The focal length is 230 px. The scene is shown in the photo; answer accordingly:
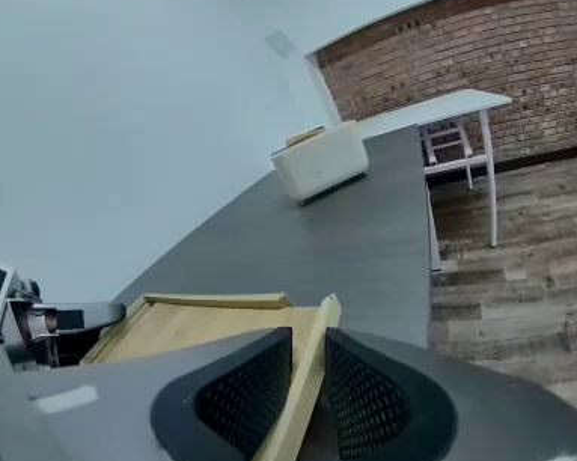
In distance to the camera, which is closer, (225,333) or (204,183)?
(225,333)

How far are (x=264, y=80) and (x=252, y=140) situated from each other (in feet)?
1.694

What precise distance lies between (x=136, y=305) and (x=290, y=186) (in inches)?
14.19

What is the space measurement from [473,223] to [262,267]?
1.389 m

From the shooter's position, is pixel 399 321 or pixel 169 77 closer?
pixel 399 321

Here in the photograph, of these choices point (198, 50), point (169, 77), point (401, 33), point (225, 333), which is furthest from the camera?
point (401, 33)

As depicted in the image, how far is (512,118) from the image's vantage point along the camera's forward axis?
109.3 cm

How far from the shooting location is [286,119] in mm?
1451

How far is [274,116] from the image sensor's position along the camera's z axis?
52.95 inches

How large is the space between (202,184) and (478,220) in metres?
1.529

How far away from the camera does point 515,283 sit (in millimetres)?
690

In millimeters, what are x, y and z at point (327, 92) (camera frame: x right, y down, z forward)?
(301, -1130, 1665)

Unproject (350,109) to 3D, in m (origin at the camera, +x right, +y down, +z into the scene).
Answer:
(0.493, -1.003, 1.687)

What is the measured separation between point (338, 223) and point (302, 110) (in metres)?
1.561

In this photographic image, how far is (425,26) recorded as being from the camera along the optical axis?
107.6 centimetres

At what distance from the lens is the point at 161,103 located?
2.553 ft

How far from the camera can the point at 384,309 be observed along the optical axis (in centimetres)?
18.6

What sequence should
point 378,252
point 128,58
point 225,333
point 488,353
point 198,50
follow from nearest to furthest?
1. point 225,333
2. point 378,252
3. point 488,353
4. point 128,58
5. point 198,50

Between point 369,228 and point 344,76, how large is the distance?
177.5cm

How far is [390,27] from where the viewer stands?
3.917 feet

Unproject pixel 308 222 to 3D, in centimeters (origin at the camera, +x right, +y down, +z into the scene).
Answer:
(3.7, -1.6, 42.7)

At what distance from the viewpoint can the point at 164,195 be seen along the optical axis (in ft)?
2.518

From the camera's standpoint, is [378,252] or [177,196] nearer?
[378,252]
